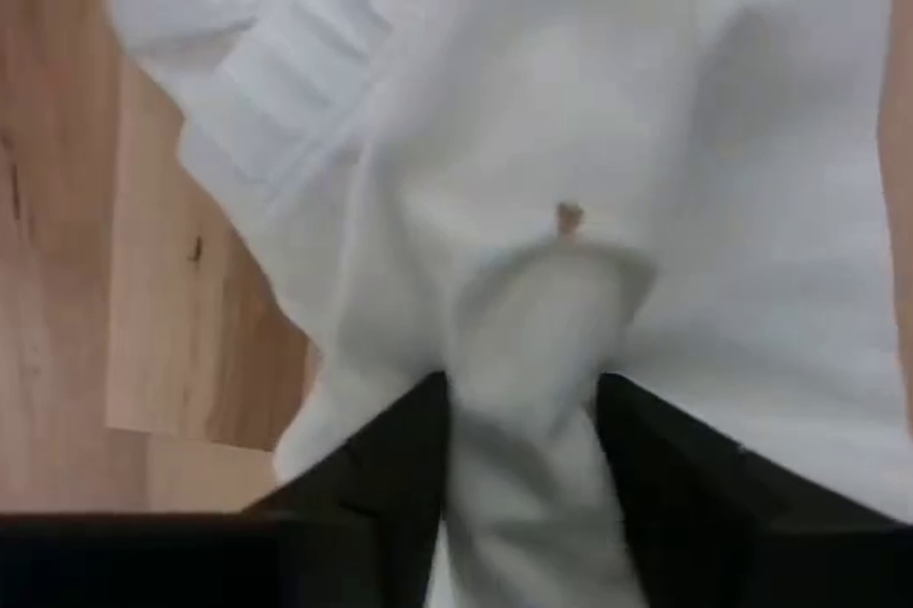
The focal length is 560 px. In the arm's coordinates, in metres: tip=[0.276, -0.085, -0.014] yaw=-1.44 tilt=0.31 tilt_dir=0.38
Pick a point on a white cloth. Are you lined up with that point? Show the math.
White cloth: at (403, 122)
Where the gripper would land: (525, 410)
Gap right in the picture ≈ -0.021 m
Gap up in the picture ≈ 0.052 m
Picture right, in the arm's axes = (cos(yaw), sin(yaw)) = (cos(-1.44), sin(-1.44)) = (0.130, -0.991)
Picture up, in the arm's axes = (-sin(yaw), cos(yaw)) = (0.991, 0.130)
Move = gap right · picture right + gap up · picture up = -0.021 · (0.130, -0.991) + 0.052 · (0.991, 0.130) = (0.049, 0.028) m
New position = tip + move = (0.276, -0.085) + (0.049, 0.028) = (0.325, -0.057) m
Distance to move = √(0.049² + 0.028²) = 0.056 m
Lined up (within 0.02 m)? 0.056 ≥ 0.02, so no
